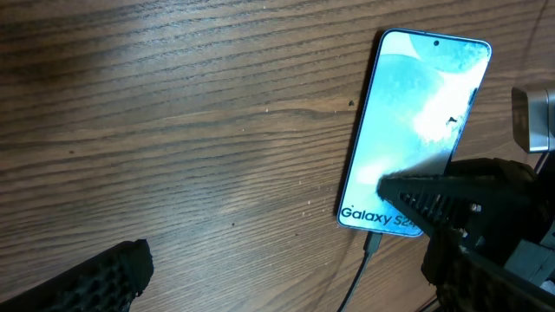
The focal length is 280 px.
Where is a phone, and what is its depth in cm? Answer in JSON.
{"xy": [430, 65], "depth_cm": 19.4}
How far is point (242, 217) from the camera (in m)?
0.201
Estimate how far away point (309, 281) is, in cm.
26.5
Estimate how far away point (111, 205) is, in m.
0.156
